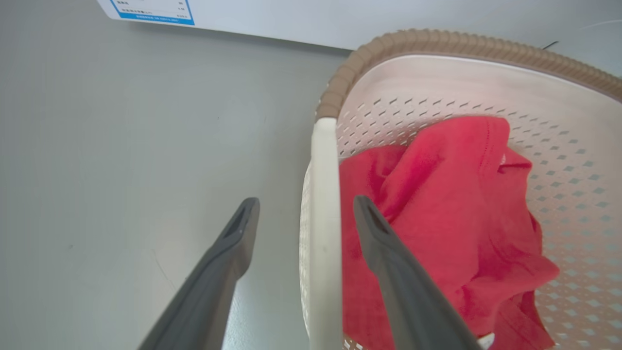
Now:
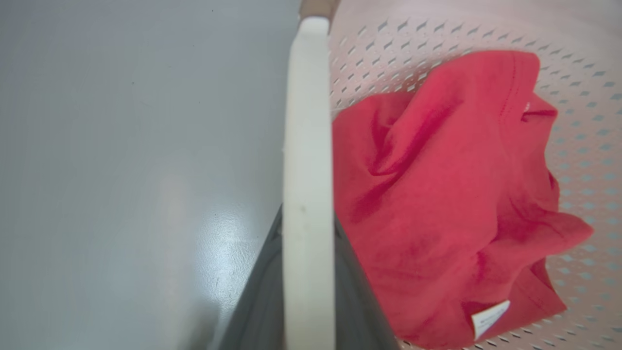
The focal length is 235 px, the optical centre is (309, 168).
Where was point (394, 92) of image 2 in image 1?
[389, 145]
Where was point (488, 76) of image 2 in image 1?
[467, 135]
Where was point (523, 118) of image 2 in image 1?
[499, 170]
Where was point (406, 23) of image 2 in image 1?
[396, 99]
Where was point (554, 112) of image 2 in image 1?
[528, 164]
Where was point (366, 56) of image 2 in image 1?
[365, 120]
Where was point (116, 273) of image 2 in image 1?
[141, 298]
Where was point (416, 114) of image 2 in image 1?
[407, 166]
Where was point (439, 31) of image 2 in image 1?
[422, 104]
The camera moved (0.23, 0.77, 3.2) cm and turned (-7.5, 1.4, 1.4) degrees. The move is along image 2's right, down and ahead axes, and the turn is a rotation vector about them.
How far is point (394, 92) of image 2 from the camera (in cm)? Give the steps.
Match in image 1: (389, 145)
Lens distortion: small
With the camera's turn undone = (389, 145) rotated by (7.5, -1.4, -1.4) degrees = (383, 112)
Disparity in y = 112 - 92 = 20 px
Pixels from centre = 112 - 168 = -56 px
Depth = (focal length · move down - pixels from centre · move ahead) / disparity = (235 · 0.77 - (-56) · 3.2) / 20 = (180.95 - (-179.2)) / 20 = 360.15 / 20 = 18.0 cm
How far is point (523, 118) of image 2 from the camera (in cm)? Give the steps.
Match in image 1: (499, 170)
Lens distortion: too large to triangulate
Estimated depth ≈ 17.0 cm
